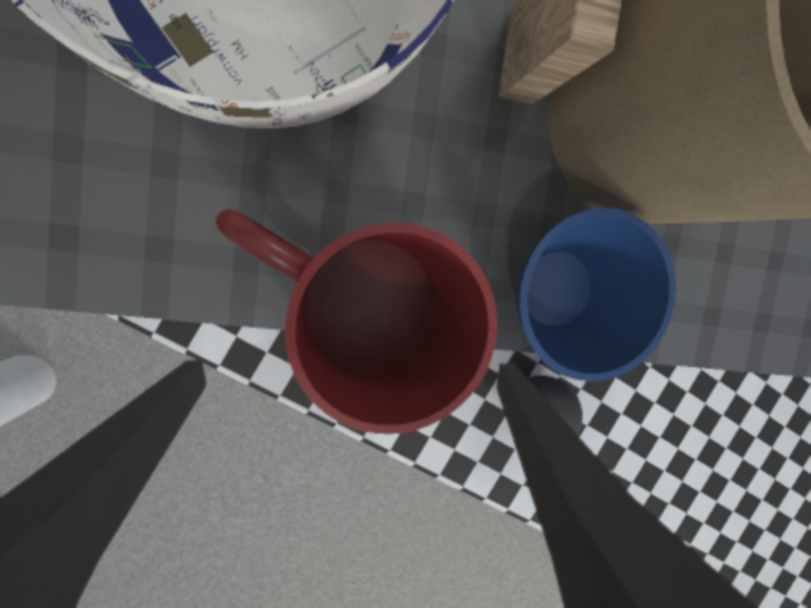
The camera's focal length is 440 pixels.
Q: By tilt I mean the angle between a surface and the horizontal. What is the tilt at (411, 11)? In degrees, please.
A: 68
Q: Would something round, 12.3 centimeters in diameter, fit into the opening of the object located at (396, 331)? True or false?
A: False.
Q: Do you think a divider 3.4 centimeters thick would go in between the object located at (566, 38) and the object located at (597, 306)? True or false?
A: True.
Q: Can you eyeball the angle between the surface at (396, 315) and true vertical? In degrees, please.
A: 90
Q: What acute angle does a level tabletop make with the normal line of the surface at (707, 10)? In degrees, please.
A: 1
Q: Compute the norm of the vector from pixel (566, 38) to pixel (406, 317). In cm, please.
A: 13.8
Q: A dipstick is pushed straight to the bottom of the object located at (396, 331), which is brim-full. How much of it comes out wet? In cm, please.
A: 7.3
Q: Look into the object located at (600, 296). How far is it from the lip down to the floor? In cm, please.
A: 3.9
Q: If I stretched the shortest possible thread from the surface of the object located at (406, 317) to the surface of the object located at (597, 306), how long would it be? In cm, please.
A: 2.7
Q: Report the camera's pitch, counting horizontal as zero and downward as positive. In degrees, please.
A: 76
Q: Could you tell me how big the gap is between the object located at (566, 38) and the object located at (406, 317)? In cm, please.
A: 8.9
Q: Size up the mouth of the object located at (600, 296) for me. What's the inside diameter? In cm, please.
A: 7.5
